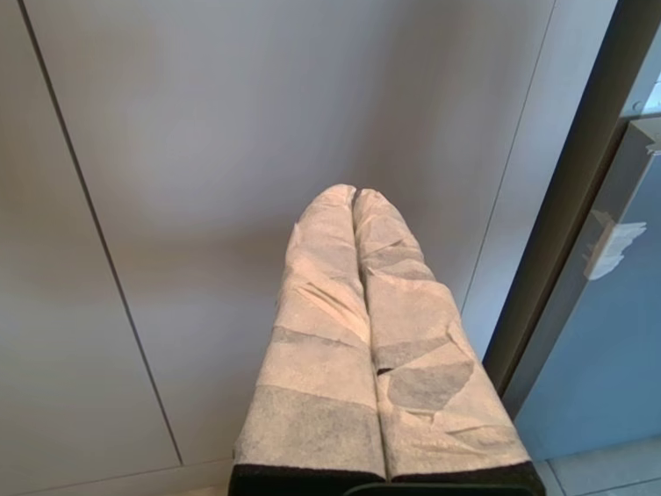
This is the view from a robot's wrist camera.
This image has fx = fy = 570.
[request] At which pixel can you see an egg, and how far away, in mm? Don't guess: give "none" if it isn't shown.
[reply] none
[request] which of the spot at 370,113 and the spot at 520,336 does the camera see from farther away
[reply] spot at 520,336
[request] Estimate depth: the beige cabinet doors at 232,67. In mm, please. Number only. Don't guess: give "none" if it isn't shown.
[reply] 482
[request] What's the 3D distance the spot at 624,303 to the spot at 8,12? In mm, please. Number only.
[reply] 769
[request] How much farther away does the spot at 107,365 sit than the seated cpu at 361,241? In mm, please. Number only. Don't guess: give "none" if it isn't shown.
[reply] none
